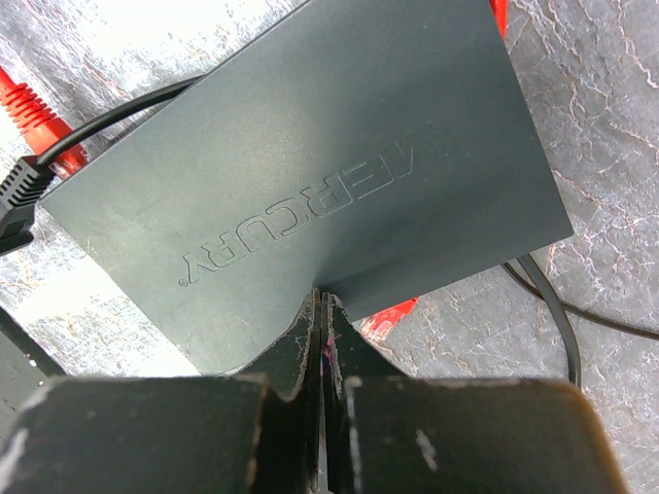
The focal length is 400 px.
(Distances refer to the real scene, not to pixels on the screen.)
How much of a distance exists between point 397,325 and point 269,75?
0.415 ft

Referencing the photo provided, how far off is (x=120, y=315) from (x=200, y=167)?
0.112 metres

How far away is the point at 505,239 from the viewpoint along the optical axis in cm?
12.9

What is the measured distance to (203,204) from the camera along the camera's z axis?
0.137 meters

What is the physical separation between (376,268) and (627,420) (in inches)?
6.91

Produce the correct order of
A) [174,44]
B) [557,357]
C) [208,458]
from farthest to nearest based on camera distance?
[557,357] > [174,44] > [208,458]

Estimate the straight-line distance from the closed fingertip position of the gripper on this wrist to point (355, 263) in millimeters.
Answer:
20

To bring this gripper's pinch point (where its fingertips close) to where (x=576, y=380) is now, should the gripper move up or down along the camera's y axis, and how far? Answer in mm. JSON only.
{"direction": "down", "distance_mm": 45}

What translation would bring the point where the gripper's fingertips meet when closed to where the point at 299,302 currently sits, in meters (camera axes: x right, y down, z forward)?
(-0.009, 0.000, 0.004)

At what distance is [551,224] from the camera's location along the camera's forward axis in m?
0.125

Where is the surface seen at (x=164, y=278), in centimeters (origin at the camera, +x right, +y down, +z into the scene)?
(-6.3, 1.2, 15.4)

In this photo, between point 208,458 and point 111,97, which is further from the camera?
point 111,97

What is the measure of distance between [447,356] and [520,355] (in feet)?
0.114

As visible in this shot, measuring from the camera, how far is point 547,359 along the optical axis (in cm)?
19.4

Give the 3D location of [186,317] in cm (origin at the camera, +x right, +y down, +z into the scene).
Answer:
(-5.7, 2.8, 16.3)

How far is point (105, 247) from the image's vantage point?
0.495 feet

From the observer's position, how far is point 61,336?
21.0 cm

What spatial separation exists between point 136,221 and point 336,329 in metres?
0.086

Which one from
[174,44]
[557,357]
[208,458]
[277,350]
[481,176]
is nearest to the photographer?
[208,458]

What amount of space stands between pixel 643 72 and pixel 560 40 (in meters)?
0.031

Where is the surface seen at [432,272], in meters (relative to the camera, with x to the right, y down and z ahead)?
(0.036, 0.008, 0.139)

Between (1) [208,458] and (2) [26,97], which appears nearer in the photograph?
(1) [208,458]

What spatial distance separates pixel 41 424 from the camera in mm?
32

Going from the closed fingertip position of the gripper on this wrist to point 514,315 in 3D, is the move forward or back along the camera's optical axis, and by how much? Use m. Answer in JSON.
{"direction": "forward", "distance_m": 0.035}

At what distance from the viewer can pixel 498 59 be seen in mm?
106

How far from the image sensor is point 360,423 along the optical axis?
1.27 inches

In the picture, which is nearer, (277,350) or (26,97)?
(277,350)
